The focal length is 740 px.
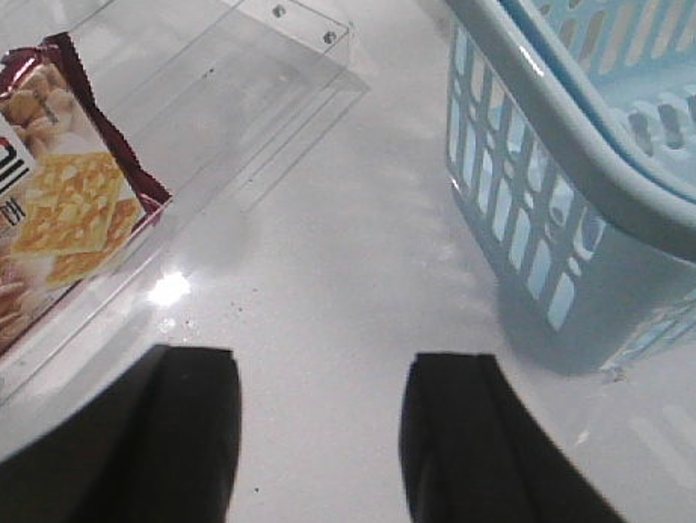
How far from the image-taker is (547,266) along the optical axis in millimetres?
359

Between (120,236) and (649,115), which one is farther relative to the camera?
(649,115)

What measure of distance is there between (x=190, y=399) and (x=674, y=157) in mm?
435

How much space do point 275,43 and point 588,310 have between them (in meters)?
0.305

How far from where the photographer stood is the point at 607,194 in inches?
9.42

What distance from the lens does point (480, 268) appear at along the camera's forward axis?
43.2 cm

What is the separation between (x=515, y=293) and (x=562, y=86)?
179mm

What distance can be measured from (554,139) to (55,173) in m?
0.238

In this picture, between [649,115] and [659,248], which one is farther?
[649,115]

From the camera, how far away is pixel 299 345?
405mm

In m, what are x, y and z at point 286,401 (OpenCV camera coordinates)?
(-0.032, 0.073, 0.388)

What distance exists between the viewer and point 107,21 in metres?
0.540

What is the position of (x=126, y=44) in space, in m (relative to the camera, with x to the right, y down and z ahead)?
(-0.160, -0.157, 0.527)

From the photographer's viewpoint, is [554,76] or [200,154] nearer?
[554,76]

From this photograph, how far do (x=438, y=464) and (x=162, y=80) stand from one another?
0.466 metres

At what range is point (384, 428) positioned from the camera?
0.382 metres

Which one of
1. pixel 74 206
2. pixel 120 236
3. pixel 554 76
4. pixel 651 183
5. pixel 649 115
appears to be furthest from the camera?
pixel 649 115

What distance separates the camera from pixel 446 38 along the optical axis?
531 millimetres

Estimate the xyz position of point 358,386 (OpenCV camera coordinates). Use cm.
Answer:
(0.5, 6.5, 39.3)

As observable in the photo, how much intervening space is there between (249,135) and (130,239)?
0.113m

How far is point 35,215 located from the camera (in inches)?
14.10

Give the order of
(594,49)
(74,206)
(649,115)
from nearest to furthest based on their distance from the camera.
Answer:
1. (74,206)
2. (594,49)
3. (649,115)

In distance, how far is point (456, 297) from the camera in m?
0.422
